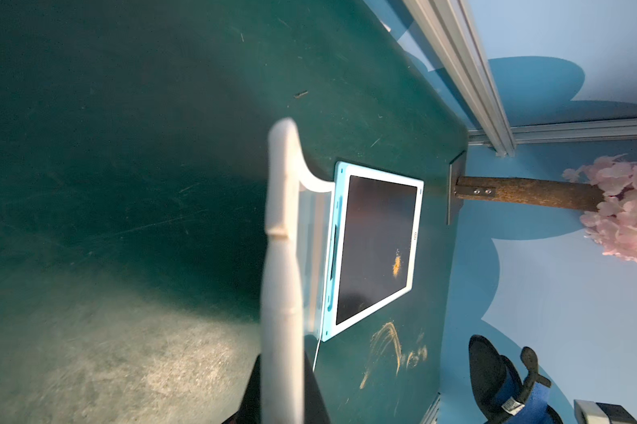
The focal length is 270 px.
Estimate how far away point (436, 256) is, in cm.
60.0
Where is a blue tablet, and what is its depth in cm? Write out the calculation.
Pixel: (377, 209)
Edges: (366, 316), (380, 170)
Size in the image = √((380 − 366)² + (316 − 170)²) = 147 px
Actual size ≈ 18.7 cm
Distance = focal length × actual size ÷ size in the image = 270 × 18.7 ÷ 147 = 34.3 cm
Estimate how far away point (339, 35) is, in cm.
26.5
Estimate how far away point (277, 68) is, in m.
0.21
